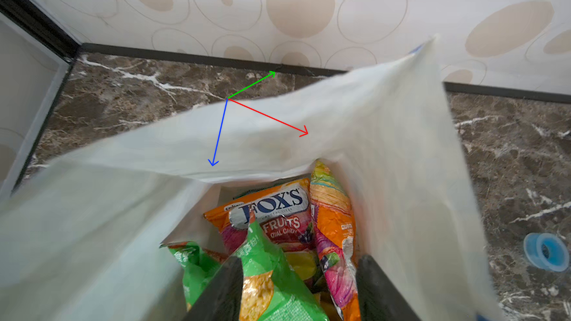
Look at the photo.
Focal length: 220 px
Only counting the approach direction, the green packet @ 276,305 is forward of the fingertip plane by 2.6 cm.
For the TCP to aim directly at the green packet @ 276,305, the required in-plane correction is 1.4 cm to the left and 6.9 cm down.
